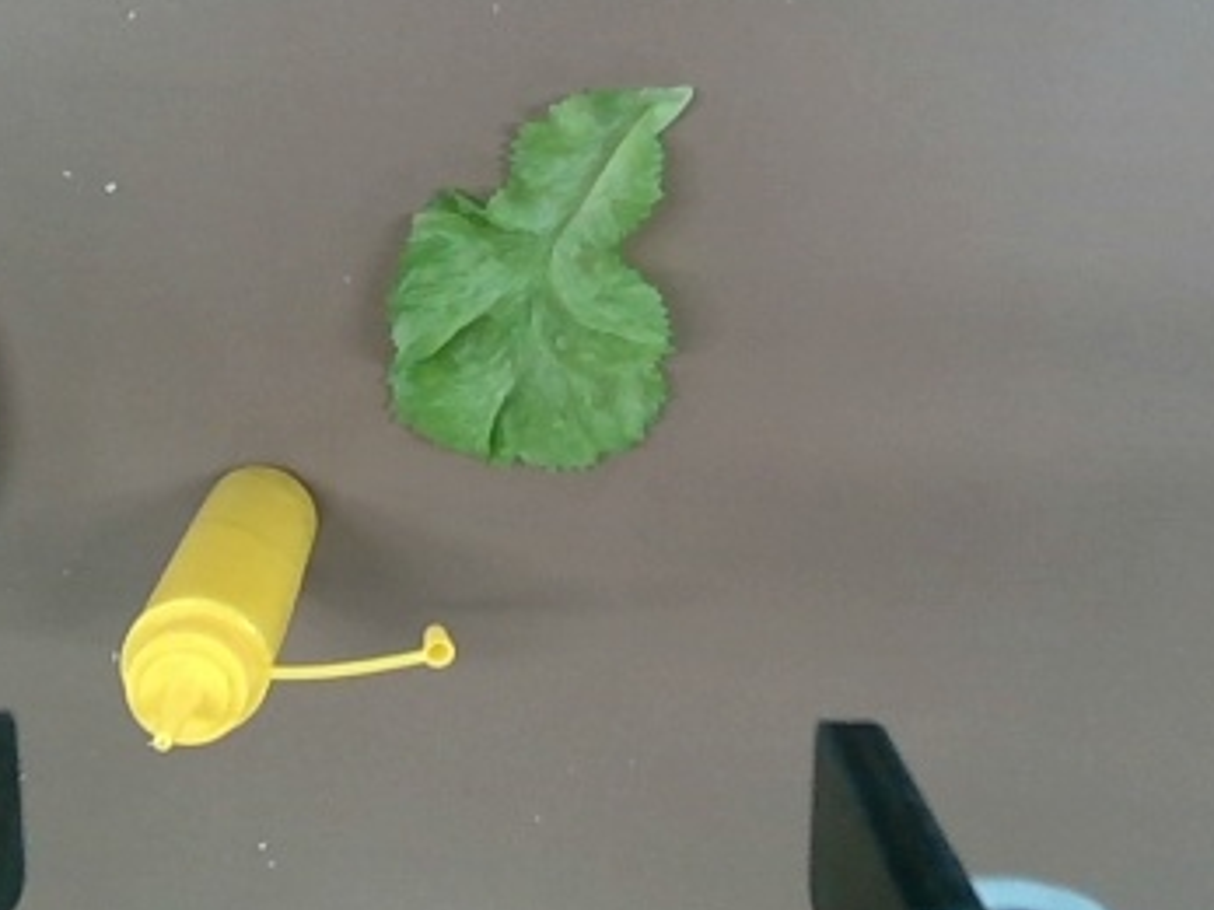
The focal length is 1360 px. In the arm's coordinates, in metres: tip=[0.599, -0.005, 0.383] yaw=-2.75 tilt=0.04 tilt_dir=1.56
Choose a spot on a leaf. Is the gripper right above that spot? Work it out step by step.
Leaf: pixel (530, 334)
Where the gripper would land: (498, 270)
Offset right in the image ~ 0.011 m
Offset up in the image ~ -0.027 m
Image right, in the arm's axes = (cos(yaw), sin(yaw)) = (cos(-2.75), sin(-2.75)) = (-0.924, -0.382)
Image up, in the arm's axes = (-sin(yaw), cos(yaw)) = (0.382, -0.924)
Move = offset right * image right + offset up * image up = 0.011 * (-0.924, -0.382) + (-0.027) * (0.382, -0.924) = (-0.020, 0.021) m
Target = tip + move = (0.599, -0.005) + (-0.020, 0.021) = (0.579, 0.016) m
Length of the move = sqrt((-0.020)**2 + 0.021**2) = 0.029 m
Lined up (within 0.02 m)? 0.029 >= 0.02, so no
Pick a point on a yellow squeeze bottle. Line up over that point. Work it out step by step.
Yellow squeeze bottle: pixel (204, 642)
Where the gripper would land: (498, 270)
Offset right in the image ~ -0.090 m
Offset up in the image ~ -0.095 m
Image right, in the arm's axes = (cos(yaw), sin(yaw)) = (cos(-2.75), sin(-2.75)) = (-0.924, -0.382)
Image up, in the arm's axes = (-sin(yaw), cos(yaw)) = (0.382, -0.924)
Move = offset right * image right + offset up * image up = -0.090 * (-0.924, -0.382) + (-0.095) * (0.382, -0.924) = (0.047, 0.122) m
Target = tip + move = (0.599, -0.005) + (0.047, 0.122) = (0.646, 0.117) m
Length of the move = sqrt(0.047**2 + 0.122**2) = 0.131 m
Already lined up (within 0.02 m)? 0.131 >= 0.02, so no
